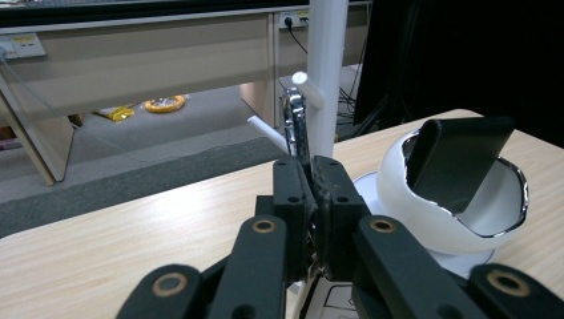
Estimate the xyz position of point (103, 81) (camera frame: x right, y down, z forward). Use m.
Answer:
(-0.816, -0.356, 1.306)

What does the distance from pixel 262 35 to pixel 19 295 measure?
1.508 meters

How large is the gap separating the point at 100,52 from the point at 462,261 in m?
1.466

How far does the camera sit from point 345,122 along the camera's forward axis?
79.73 inches

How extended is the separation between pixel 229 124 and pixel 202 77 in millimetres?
517

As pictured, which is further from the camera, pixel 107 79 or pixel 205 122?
pixel 205 122

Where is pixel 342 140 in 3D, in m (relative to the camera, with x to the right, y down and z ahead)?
(0.384, -0.124, 1.837)

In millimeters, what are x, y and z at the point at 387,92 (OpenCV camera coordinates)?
(577, -368, 1574)

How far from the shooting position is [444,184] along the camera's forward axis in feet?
0.941

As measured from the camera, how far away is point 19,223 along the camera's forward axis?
4.019 ft

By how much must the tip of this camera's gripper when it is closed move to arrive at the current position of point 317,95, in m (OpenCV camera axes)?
(0.011, -0.046, 0.058)

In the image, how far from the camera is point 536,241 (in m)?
0.327

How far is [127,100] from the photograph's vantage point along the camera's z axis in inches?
55.21

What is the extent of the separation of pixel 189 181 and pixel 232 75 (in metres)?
0.623

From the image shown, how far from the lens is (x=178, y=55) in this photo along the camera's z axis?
4.589ft

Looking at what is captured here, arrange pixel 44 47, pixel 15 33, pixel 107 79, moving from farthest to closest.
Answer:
pixel 107 79
pixel 44 47
pixel 15 33

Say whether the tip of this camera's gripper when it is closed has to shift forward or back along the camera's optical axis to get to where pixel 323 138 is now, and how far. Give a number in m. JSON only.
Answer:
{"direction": "forward", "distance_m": 0.084}

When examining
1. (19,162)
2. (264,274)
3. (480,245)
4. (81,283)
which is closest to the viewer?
(264,274)

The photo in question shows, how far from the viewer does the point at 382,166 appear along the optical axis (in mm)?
301

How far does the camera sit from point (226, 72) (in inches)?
61.83

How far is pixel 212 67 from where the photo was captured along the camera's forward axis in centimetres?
151.3

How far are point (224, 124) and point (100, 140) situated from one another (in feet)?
2.519

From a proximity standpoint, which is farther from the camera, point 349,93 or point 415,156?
point 349,93

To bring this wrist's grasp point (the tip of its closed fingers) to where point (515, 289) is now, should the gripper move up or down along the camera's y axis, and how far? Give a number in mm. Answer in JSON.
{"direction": "down", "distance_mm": 17}

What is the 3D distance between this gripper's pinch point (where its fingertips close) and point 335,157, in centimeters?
36.3

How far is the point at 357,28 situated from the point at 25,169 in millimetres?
2064

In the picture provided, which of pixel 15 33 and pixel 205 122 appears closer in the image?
pixel 15 33
